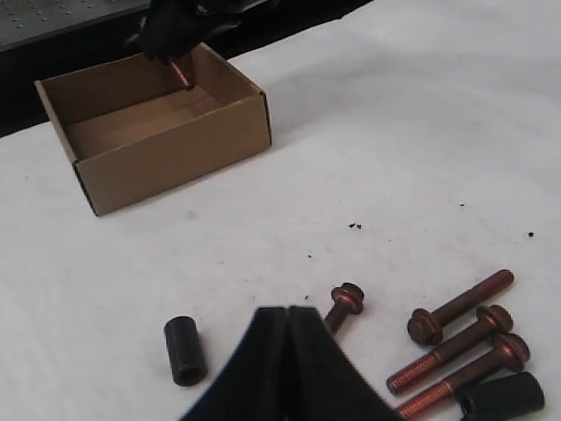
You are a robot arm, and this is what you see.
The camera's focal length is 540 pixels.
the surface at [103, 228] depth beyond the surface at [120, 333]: 0.070 meters
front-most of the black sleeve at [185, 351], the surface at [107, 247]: the black sleeve at [185, 351]
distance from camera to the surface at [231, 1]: 0.373 meters
